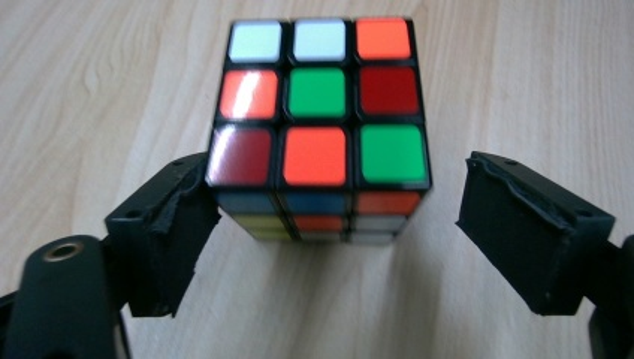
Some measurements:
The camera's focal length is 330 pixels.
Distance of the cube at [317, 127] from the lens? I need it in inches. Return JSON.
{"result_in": 3.0}
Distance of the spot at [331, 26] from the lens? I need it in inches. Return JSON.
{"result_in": 3.4}
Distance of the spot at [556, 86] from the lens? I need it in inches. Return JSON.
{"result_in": 5.9}
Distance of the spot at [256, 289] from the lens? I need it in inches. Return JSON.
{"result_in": 4.8}
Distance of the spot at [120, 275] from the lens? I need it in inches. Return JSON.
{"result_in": 2.4}
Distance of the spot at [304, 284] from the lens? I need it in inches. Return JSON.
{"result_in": 4.8}
